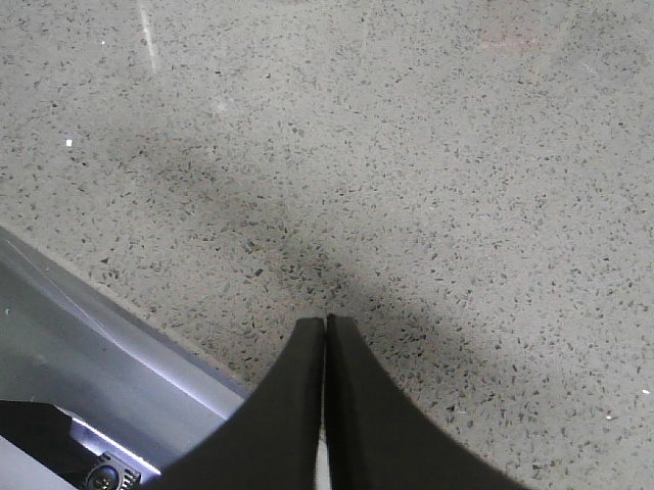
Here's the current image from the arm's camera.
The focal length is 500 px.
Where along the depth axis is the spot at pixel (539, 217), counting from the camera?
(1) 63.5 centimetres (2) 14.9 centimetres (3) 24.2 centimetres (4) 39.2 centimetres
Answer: (3) 24.2 centimetres
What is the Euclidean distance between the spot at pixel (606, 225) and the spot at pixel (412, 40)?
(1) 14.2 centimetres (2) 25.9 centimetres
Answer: (1) 14.2 centimetres
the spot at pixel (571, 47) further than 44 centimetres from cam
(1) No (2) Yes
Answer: (1) No
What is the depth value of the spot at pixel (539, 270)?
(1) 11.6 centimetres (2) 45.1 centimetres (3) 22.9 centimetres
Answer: (3) 22.9 centimetres
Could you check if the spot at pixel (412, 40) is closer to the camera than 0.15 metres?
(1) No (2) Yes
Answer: (1) No
